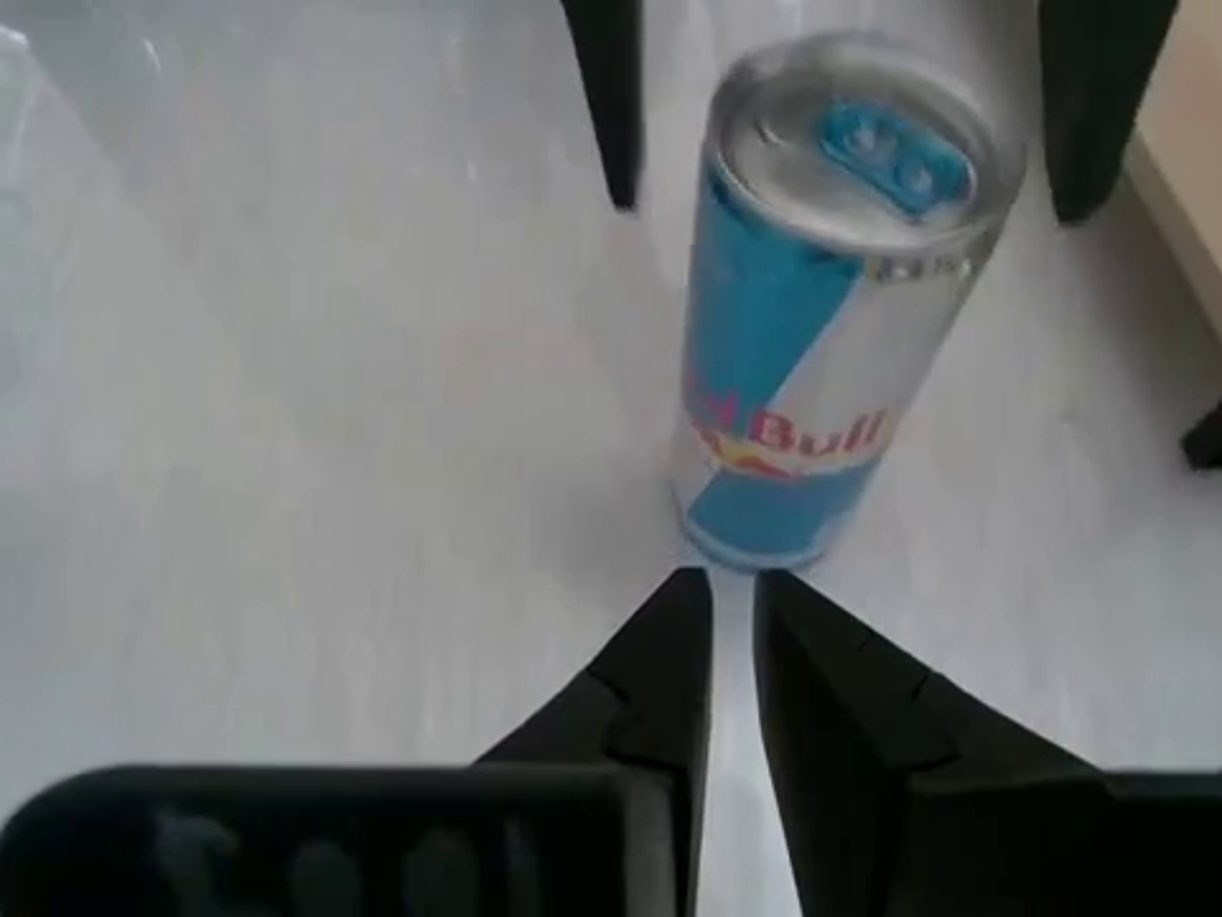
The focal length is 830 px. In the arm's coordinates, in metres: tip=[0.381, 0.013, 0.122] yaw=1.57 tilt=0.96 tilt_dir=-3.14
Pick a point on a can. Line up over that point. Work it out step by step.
Can: pixel (864, 166)
Where the gripper would land: (705, 802)
Offset right in the picture ≈ 0.021 m
Offset up in the picture ≈ 0.064 m
Picture right, in the arm's axes = (cos(yaw), sin(yaw)) = (cos(1.57), sin(1.57)) = (0.001, 1.000)
Picture up, in the arm's axes = (-sin(yaw), cos(yaw)) = (-1.000, 0.001)
Move = offset right * picture right + offset up * picture up = 0.021 * (0.001, 1.000) + 0.064 * (-1.000, 0.001) = (-0.064, 0.021) m
Target = tip + move = (0.381, 0.013) + (-0.064, 0.021) = (0.317, 0.034) m
Length of the move = sqrt((-0.064)^2 + 0.021^2) = 0.067 m
Already lined up (within 0.02 m)? 0.067 >= 0.02, so no
